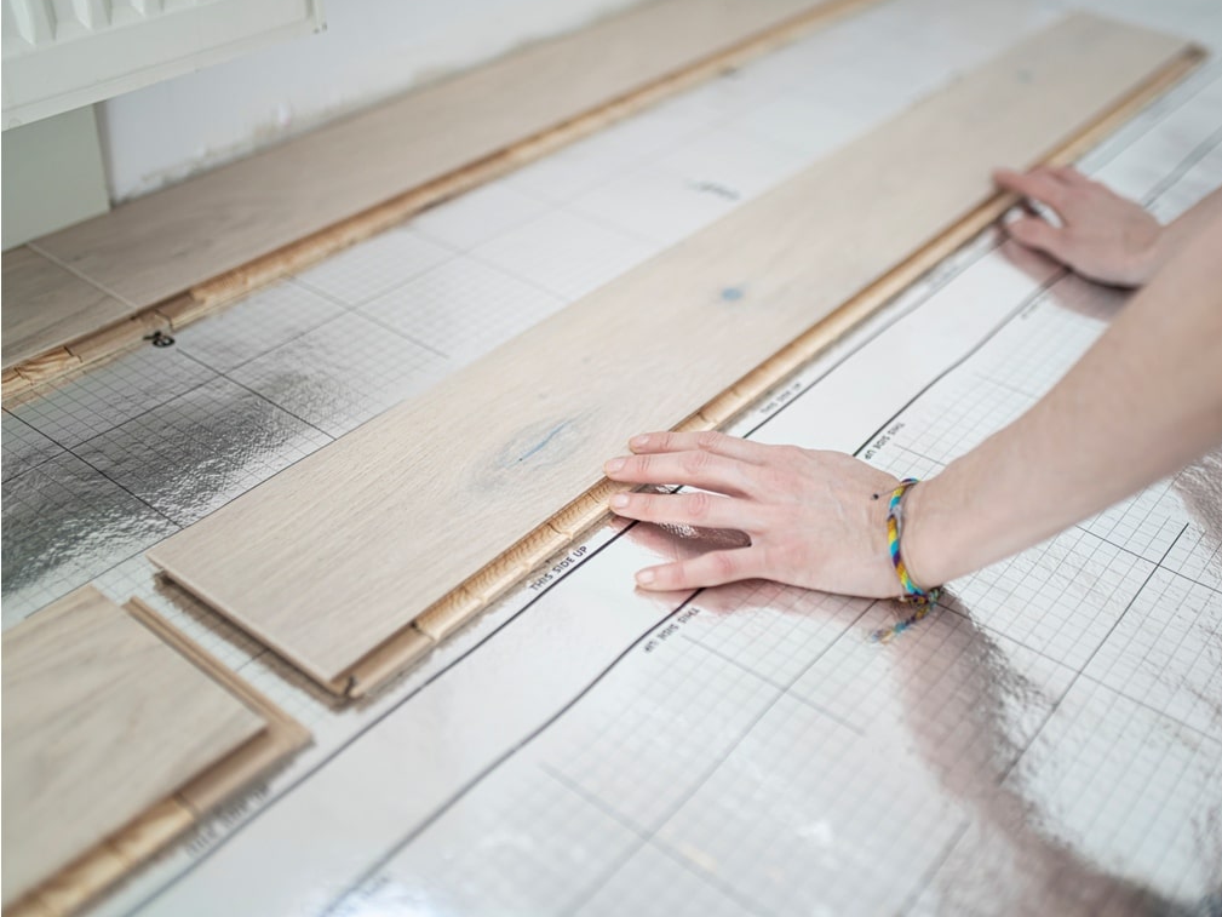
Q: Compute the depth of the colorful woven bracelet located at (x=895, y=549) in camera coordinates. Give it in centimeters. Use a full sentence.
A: In camera coordinates, the colorful woven bracelet located at (x=895, y=549) has a depth of 92.1 cm.
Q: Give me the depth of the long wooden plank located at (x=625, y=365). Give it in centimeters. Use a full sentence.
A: The estimated depth of the long wooden plank located at (x=625, y=365) from the camera is 110.3 cm.
